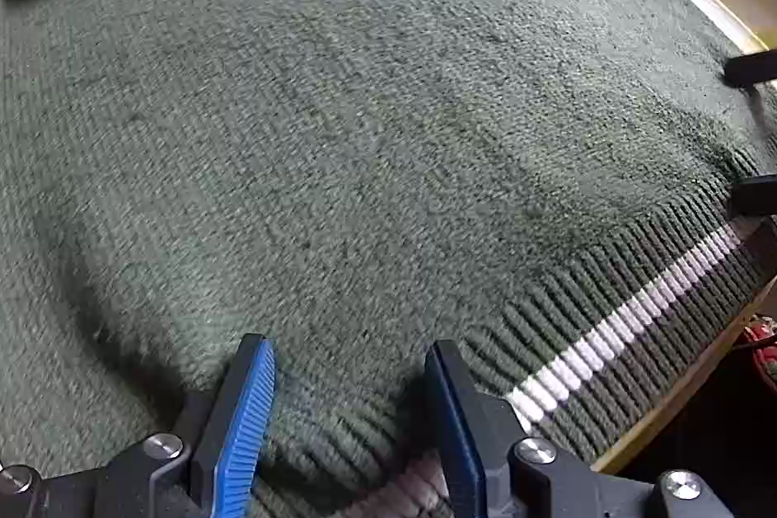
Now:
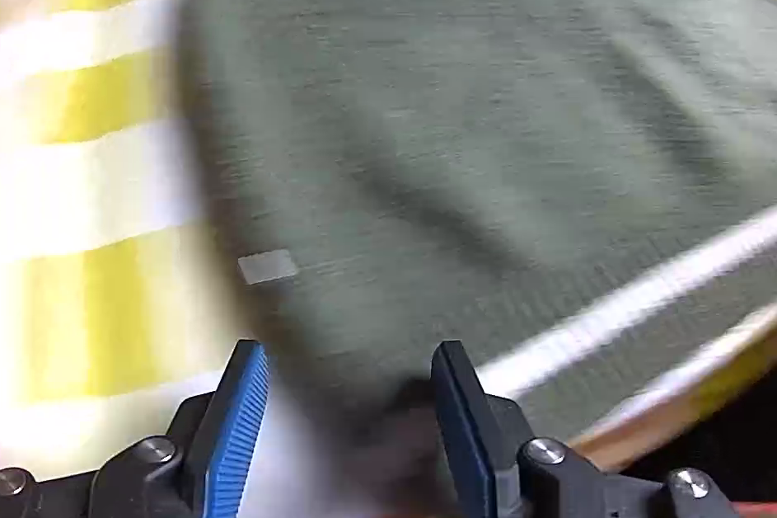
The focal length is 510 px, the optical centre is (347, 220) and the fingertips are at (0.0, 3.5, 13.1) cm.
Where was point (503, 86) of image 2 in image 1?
[284, 158]
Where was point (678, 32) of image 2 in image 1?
[523, 46]
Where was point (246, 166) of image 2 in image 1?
out of view
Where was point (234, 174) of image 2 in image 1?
out of view
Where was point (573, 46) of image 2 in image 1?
[382, 87]
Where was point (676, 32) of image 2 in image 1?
[520, 47]
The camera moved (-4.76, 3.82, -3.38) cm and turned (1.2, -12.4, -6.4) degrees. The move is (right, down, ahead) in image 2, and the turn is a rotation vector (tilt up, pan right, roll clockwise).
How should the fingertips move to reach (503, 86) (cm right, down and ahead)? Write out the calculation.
In image 1: (284, 158)
Lens distortion: too large to triangulate
Depth ≈ 18.6 cm
Right of the camera ≈ 6.1 cm
Down from the camera ≈ -5.2 cm
From the fingertips = (right, down, depth) − fingertips = (6.1, -5.2, 18.6) − (0.0, 3.5, 13.1) = (6.1, -8.7, 5.5) cm
If I closed now, would that point be between the fingertips? no
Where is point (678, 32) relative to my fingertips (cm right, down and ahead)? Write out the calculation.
In image 1: (523, 46)
Lens distortion: too large to triangulate
Depth ≈ 22.1 cm
Right of the camera ≈ 18.1 cm
Down from the camera ≈ -10.3 cm
From the fingertips = (right, down, depth) − fingertips = (18.1, -10.3, 22.1) − (0.0, 3.5, 13.1) = (18.1, -13.8, 9.0) cm
If I closed now, would that point be between the fingertips? no
